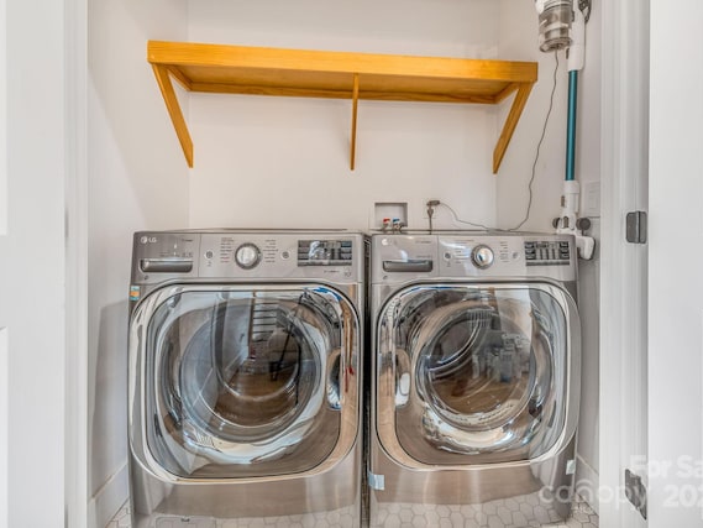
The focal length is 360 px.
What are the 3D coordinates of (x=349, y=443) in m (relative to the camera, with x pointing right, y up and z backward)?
(-0.01, -0.55, -1.11)

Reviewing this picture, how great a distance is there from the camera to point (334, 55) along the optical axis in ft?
5.12

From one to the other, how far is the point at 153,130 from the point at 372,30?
4.07ft

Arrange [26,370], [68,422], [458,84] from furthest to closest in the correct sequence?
1. [458,84]
2. [68,422]
3. [26,370]

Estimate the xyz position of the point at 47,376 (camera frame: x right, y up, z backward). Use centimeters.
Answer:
(-66, -24, -81)

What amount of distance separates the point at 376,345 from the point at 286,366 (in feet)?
0.99

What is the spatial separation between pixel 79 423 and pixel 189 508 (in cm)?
42

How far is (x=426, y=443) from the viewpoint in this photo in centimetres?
114

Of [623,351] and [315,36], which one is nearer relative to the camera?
[623,351]

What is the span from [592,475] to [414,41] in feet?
7.01

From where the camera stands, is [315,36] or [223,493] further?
[315,36]

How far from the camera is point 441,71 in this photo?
1592mm

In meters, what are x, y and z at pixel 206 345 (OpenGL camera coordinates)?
(-0.45, -0.25, -1.13)

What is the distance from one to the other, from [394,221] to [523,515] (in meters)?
1.36

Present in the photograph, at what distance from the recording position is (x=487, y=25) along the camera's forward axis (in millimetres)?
1958

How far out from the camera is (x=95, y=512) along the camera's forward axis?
3.77 ft

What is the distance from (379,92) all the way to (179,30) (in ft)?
3.40

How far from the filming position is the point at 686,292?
2.95 ft

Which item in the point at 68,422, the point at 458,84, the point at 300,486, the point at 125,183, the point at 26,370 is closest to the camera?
the point at 26,370

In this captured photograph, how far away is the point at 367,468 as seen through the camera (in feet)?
3.85

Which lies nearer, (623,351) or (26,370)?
(26,370)

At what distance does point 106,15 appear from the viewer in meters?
1.23

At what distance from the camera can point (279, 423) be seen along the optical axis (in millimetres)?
1140
